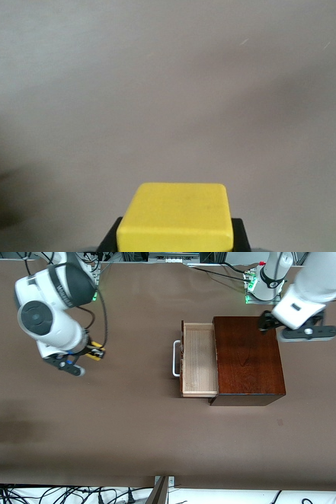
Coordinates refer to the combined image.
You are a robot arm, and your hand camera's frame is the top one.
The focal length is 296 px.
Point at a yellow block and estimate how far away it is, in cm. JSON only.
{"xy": [175, 236], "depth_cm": 12.1}
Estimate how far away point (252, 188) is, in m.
0.493
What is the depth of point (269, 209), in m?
0.511
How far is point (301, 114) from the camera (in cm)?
45.7
